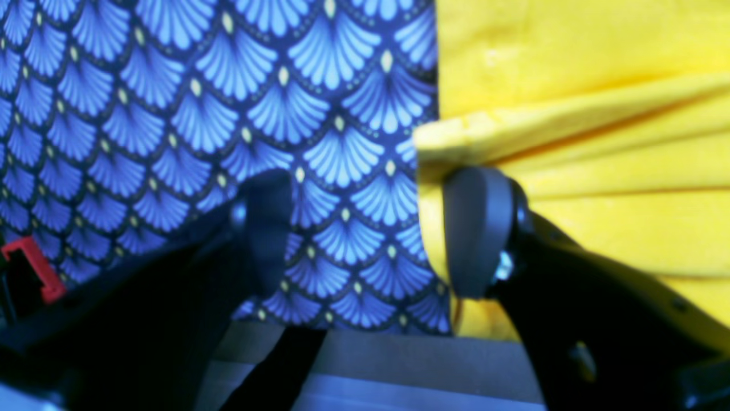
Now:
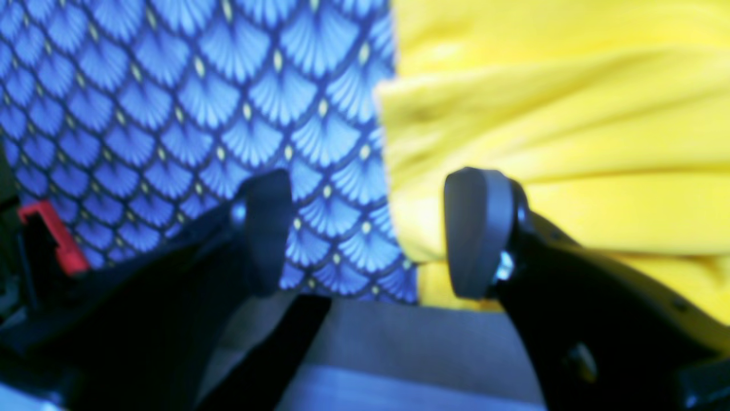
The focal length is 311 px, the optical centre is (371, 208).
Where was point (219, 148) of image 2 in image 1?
[219, 175]
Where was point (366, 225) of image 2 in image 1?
[392, 248]
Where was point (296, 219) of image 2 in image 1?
[310, 246]
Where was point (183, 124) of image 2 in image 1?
[176, 150]
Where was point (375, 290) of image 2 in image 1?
[403, 319]
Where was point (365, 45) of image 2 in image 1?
[387, 52]
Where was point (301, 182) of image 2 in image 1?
[315, 206]
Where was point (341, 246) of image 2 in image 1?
[363, 274]
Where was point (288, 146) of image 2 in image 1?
[300, 167]
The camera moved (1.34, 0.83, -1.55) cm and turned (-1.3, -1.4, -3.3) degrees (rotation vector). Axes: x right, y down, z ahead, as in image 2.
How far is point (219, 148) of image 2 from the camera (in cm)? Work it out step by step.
Match in image 1: (219, 175)
Lens distortion: small
With the camera's turn undone = (219, 175) rotated by (1.3, 1.4, 3.3) degrees = (230, 160)
Disparity in y = 160 - 148 = 12 px
Pixels from centre = 160 - 208 = -48 px
Depth = (focal length * move down - pixels from centre * move ahead) / disparity = (311 * 0.83 - (-48) * (-1.55)) / 12 = (258.13 - 74.4) / 12 = 183.73 / 12 = 15.3 cm
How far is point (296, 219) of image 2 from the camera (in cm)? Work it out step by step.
Match in image 1: (310, 246)
Lens distortion: small
With the camera's turn undone = (310, 246) rotated by (1.3, 1.4, 3.3) degrees = (316, 235)
Disparity in x = 316 - 296 = 20 px
Pixels from centre = 316 - 371 = -55 px
Depth = (focal length * move right - pixels from centre * move ahead) / disparity = (311 * 1.34 - (-55) * (-1.55)) / 20 = (416.74 - 85.25) / 20 = 331.49 / 20 = 16.6 cm
